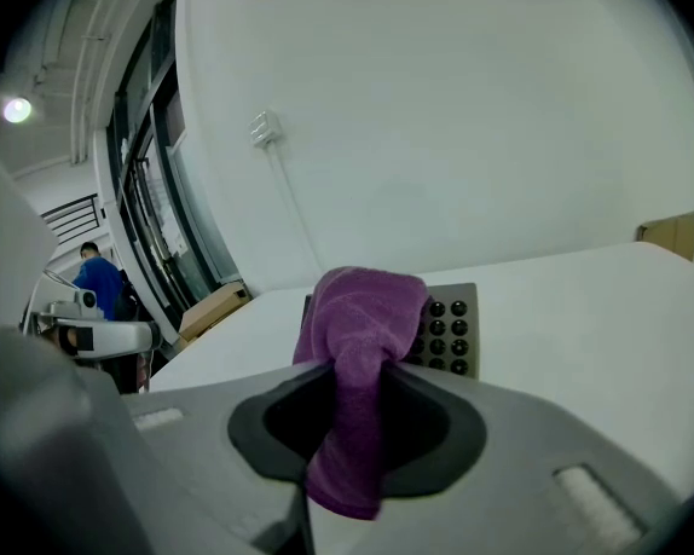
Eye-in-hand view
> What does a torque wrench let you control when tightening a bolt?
How much torque is applied
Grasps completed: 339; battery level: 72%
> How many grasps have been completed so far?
339 grasps have been completed so far.
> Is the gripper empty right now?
No, it is holding a piece of fabric.
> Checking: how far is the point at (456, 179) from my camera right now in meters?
about 0.346 m
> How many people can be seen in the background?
One person
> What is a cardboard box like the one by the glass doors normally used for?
Packing and shipping things
